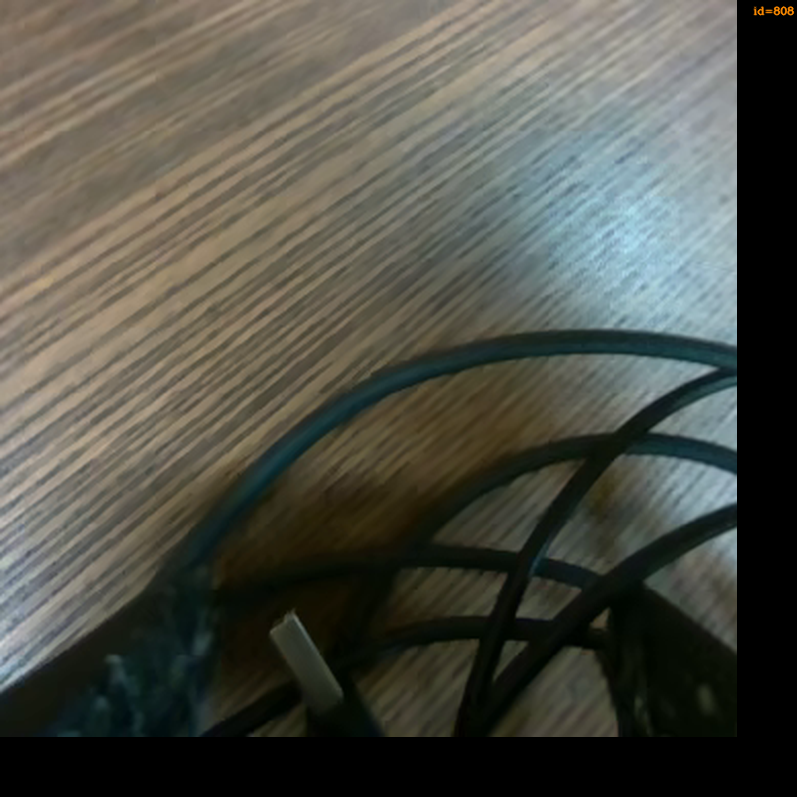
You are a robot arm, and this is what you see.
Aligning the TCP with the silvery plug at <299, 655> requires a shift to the left.
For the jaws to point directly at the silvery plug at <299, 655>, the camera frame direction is down.
